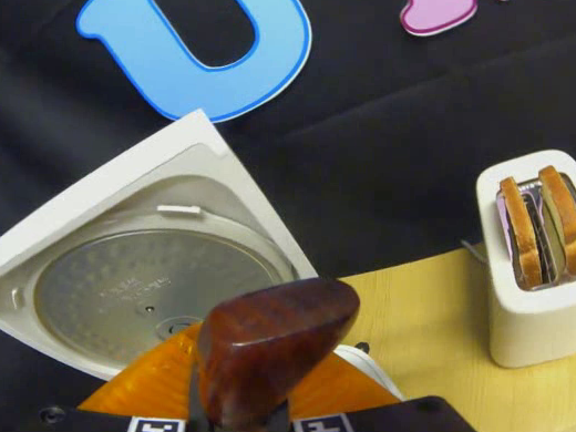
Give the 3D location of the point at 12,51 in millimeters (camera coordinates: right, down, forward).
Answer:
(-424, -278, 371)

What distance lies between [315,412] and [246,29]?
47.6 centimetres

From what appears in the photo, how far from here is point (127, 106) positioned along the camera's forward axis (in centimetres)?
46.3

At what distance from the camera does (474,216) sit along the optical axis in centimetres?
56.8

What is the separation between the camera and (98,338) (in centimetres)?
23.9

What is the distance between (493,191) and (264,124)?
1.080 ft

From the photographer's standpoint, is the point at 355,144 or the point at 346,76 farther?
the point at 355,144

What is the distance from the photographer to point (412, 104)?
0.463 metres

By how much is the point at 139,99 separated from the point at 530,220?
51.3cm

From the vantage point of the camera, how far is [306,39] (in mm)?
418

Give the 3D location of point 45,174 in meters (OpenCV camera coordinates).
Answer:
(-0.398, -0.066, 0.487)

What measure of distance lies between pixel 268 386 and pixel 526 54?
56.4 cm

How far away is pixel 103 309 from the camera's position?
22.6cm

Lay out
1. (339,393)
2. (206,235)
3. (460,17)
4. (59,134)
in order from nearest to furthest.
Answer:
(339,393), (206,235), (460,17), (59,134)

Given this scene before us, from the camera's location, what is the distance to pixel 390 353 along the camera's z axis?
42.9cm

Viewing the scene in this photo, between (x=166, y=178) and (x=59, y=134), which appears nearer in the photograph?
(x=166, y=178)

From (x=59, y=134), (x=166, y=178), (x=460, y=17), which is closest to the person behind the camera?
(x=166, y=178)

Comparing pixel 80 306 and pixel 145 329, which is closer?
pixel 80 306

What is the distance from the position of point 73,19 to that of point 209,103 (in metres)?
0.260

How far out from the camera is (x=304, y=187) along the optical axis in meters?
0.562

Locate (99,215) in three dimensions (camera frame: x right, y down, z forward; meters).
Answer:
(-0.104, 0.002, 0.177)

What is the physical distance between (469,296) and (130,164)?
1.487 feet

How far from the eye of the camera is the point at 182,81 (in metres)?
0.450
